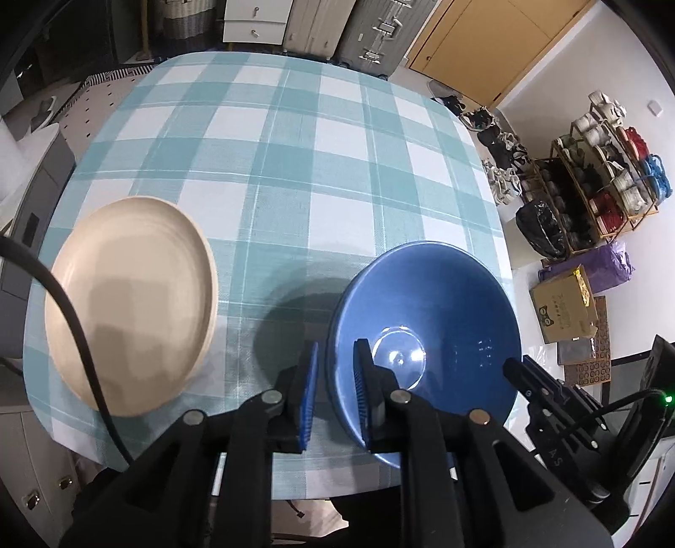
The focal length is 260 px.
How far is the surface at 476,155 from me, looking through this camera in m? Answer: ~0.441 metres
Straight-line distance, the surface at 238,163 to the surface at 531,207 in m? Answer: ~1.071 metres
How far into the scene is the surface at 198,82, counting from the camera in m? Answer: ~0.296 metres
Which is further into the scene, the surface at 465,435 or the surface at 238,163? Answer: The surface at 238,163
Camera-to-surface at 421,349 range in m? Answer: ~0.237 metres
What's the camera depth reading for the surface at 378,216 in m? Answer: ~0.306 metres
